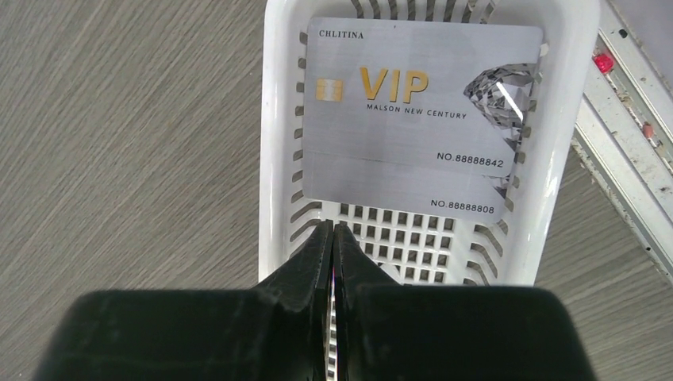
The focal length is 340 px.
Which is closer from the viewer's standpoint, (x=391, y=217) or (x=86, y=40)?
(x=391, y=217)

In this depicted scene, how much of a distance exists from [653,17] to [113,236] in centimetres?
32.7

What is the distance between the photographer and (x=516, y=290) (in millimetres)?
34

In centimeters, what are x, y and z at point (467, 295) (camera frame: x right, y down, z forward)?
(1.3, 1.0, 3.3)

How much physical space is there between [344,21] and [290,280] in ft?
0.315

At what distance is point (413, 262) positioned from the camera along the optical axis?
6.68 inches

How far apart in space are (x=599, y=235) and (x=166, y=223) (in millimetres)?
230

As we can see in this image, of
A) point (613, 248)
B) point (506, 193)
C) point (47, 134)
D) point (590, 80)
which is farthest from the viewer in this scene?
point (47, 134)

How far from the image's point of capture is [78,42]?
189 millimetres

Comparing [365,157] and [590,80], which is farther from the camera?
[590,80]

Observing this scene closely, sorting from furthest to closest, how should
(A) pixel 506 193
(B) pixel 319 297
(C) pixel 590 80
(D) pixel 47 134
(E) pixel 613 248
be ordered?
(D) pixel 47 134 → (C) pixel 590 80 → (E) pixel 613 248 → (A) pixel 506 193 → (B) pixel 319 297

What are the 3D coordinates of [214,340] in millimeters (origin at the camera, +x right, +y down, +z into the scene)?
(-11, 13, 31)

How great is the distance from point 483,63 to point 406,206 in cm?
6.0

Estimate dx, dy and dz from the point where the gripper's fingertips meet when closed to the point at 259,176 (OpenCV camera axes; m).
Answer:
(-0.040, -0.025, 0.036)

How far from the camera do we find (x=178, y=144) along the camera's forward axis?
7.55 inches

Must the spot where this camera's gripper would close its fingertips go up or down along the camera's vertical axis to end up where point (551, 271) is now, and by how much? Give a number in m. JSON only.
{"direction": "down", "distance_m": 0.022}

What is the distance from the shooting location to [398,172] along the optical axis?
0.139 m

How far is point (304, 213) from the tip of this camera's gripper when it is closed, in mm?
19

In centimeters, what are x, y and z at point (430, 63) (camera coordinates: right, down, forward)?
(3.3, -4.6, 12.3)

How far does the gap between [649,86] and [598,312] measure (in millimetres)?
119

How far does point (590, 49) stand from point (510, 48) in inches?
0.89

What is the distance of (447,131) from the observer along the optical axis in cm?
12.9

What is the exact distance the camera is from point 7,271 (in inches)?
10.03

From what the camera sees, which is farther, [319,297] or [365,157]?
[365,157]

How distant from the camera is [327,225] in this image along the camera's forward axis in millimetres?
138

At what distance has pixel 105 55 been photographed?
188 millimetres

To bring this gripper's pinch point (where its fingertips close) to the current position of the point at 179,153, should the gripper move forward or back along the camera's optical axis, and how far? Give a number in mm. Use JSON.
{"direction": "forward", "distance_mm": 44}
